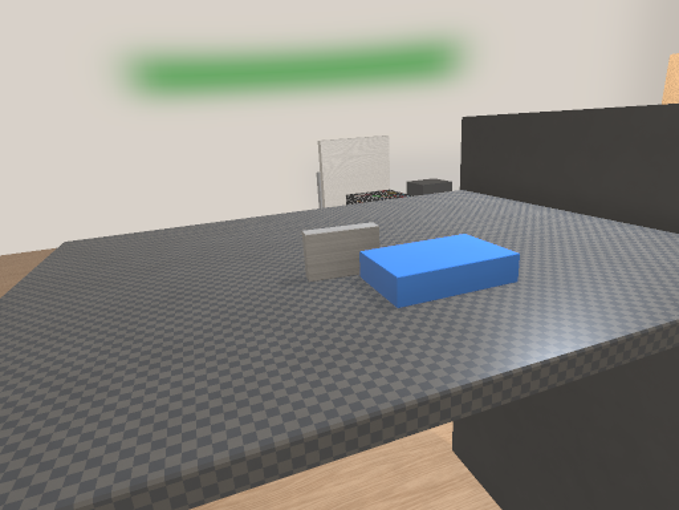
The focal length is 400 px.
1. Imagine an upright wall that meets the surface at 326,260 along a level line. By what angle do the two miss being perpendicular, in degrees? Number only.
90
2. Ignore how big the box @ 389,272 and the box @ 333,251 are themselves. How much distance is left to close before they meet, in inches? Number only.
0.3
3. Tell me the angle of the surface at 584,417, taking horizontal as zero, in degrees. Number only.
90
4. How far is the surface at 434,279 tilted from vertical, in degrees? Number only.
0
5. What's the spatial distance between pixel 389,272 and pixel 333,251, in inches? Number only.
4.0
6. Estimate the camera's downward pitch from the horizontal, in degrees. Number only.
18
